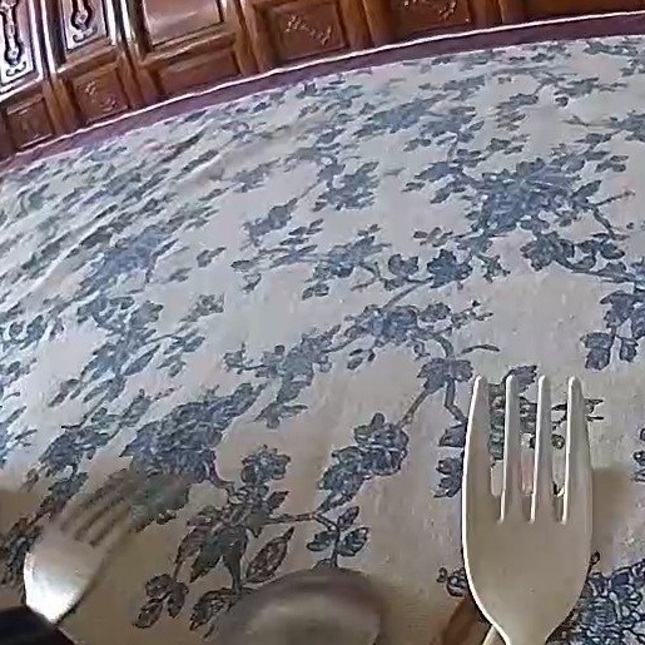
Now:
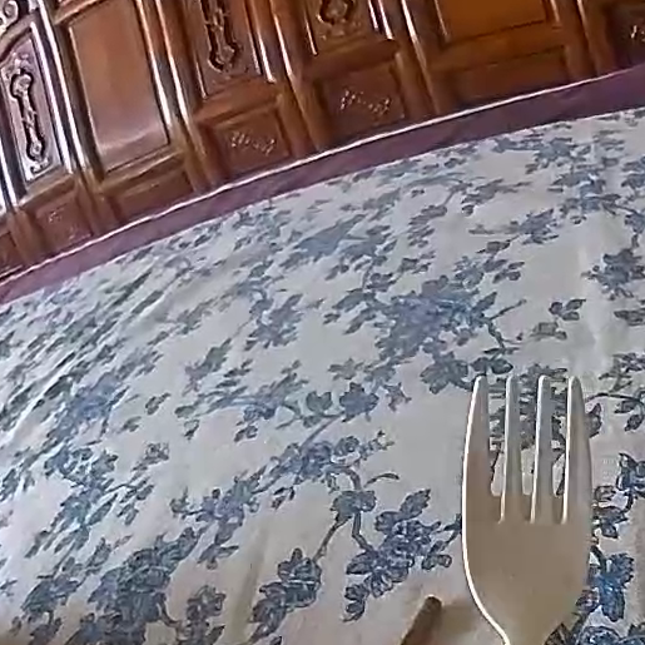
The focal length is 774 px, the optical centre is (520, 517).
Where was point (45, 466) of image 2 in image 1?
[77, 313]
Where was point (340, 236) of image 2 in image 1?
[419, 111]
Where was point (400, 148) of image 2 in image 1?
[475, 43]
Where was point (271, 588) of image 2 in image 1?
[345, 452]
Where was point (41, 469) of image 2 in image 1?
[73, 316]
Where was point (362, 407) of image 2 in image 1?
[453, 275]
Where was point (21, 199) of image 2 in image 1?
[60, 67]
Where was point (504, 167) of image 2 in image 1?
[598, 67]
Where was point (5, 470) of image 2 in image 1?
[30, 316]
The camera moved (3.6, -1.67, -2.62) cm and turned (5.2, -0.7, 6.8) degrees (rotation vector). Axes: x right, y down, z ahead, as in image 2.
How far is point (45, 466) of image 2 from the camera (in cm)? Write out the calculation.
Same point in image 1: (77, 313)
Lens distortion: too large to triangulate
Depth ≈ 37.5 cm
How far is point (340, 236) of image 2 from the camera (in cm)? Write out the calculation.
Same point in image 1: (419, 111)
Lens distortion: too large to triangulate
Depth ≈ 49.1 cm
